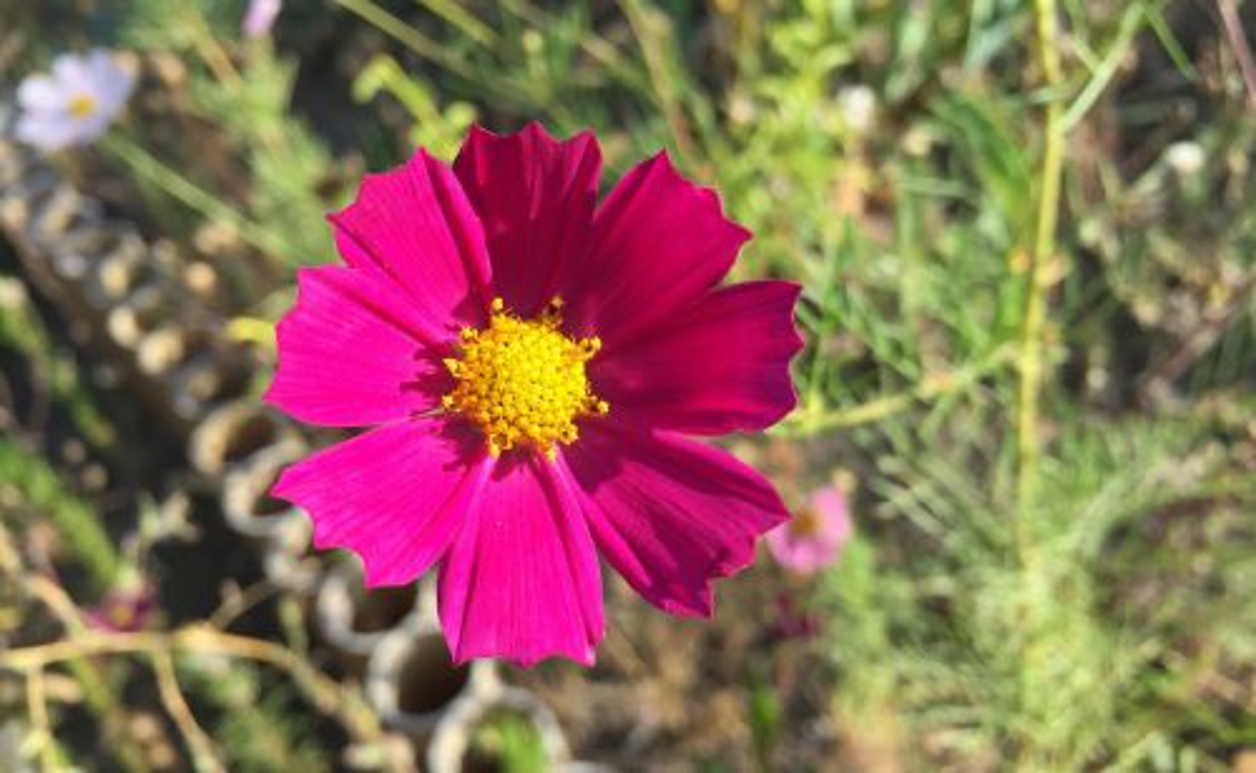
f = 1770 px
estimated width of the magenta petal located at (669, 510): 2 cm
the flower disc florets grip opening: 2 cm
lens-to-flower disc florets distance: 21 cm
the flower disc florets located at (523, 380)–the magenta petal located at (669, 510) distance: 2 cm
